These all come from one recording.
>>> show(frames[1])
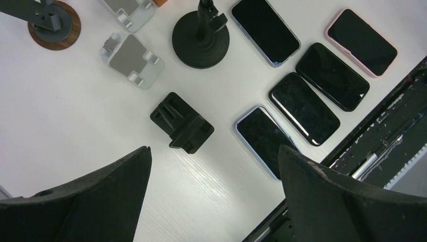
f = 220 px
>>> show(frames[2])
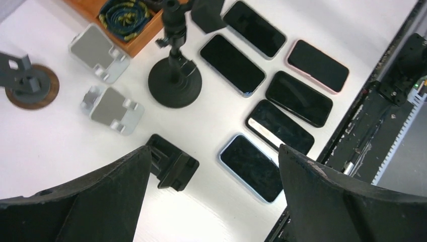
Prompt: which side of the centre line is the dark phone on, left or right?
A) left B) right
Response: B

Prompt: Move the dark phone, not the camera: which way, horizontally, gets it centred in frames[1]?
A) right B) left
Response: B

